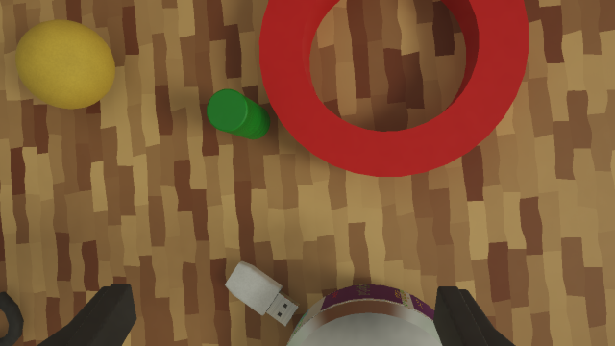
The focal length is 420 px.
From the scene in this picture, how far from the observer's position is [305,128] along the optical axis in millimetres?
189

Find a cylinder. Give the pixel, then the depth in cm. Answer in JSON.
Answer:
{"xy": [237, 114], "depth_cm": 17.5}

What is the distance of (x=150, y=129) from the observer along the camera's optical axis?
226 mm

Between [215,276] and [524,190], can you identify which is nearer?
[524,190]

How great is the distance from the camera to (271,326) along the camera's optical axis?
215 mm

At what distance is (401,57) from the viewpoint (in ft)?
0.678

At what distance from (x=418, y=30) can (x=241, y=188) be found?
11.8 centimetres

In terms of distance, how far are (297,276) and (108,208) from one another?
0.359ft

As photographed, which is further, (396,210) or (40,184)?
(40,184)

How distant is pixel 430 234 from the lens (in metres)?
0.204

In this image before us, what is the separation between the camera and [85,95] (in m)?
0.202

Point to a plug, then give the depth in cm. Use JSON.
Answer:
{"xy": [260, 292], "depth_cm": 20.8}

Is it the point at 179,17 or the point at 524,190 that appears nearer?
the point at 524,190

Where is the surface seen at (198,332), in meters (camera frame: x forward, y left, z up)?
(0.221, 0.057, -0.083)

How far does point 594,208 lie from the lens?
0.634 ft

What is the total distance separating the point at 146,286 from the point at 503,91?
19.9 cm

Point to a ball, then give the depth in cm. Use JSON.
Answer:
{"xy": [64, 63], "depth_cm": 19.0}

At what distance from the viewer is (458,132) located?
17.9 centimetres

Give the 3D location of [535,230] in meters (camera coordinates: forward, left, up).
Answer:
(0.197, -0.107, -0.027)

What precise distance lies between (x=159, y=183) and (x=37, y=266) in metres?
0.086
